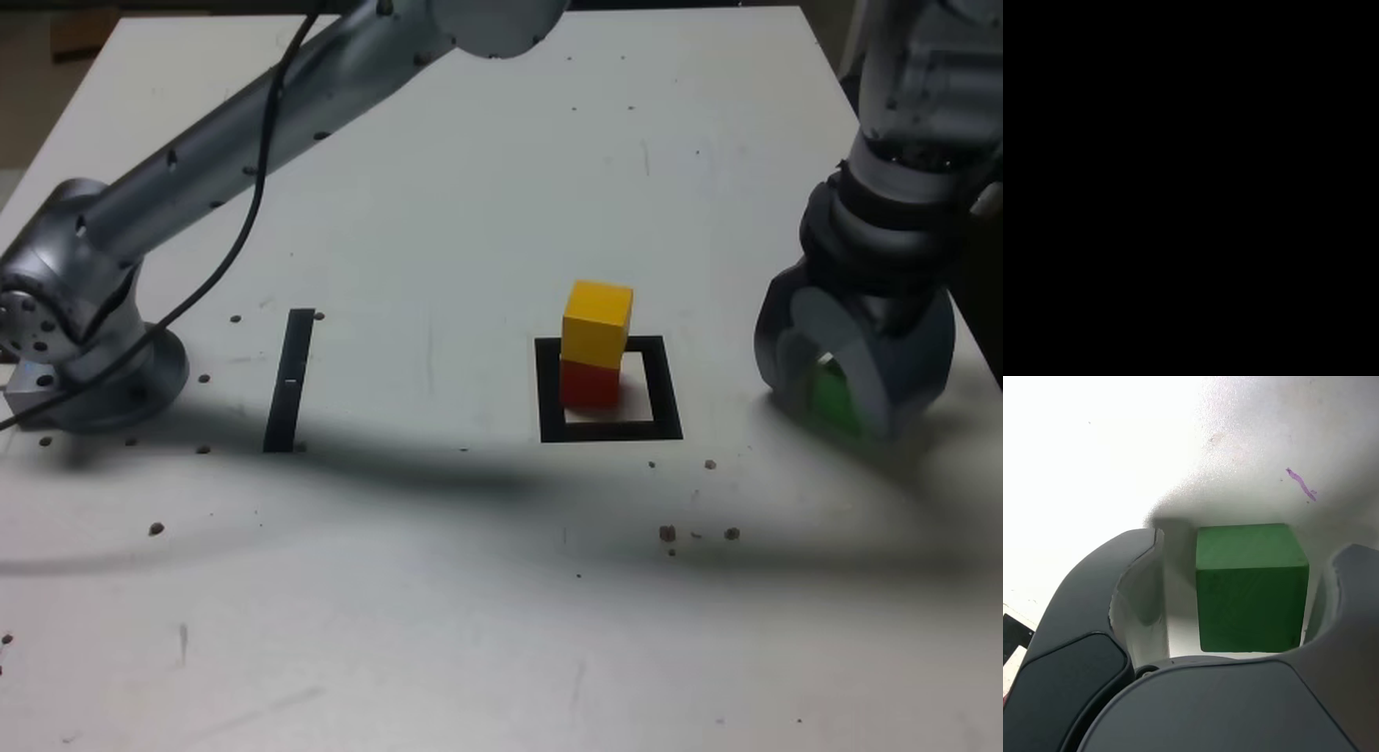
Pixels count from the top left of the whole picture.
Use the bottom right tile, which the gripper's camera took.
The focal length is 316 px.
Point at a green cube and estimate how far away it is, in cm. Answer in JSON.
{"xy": [1253, 589], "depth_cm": 11.5}
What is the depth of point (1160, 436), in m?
0.13
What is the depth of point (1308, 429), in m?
0.12
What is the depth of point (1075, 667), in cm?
6.7
